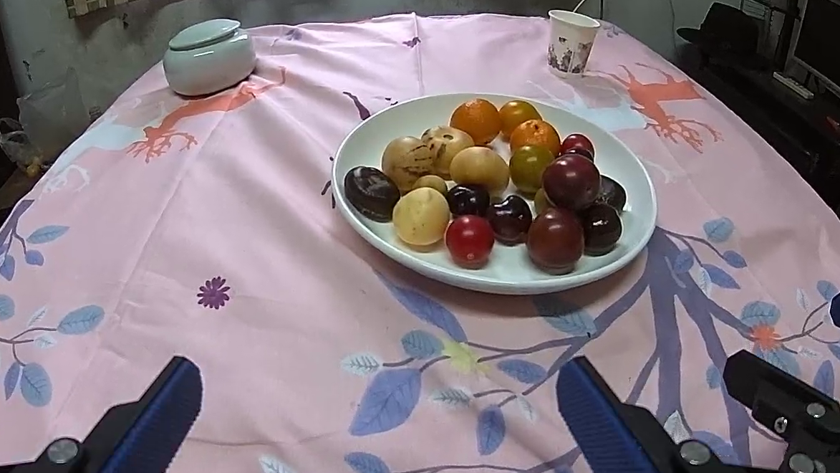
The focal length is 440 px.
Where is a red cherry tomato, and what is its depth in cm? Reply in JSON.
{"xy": [469, 241], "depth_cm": 27.4}
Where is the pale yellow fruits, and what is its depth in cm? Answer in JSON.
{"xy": [421, 216], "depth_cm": 28.5}
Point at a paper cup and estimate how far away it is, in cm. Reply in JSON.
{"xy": [573, 42], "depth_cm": 49.8}
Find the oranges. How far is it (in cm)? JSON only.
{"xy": [476, 120], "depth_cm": 36.7}
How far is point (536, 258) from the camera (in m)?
0.270
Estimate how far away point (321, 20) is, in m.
1.168
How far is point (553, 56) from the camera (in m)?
0.531
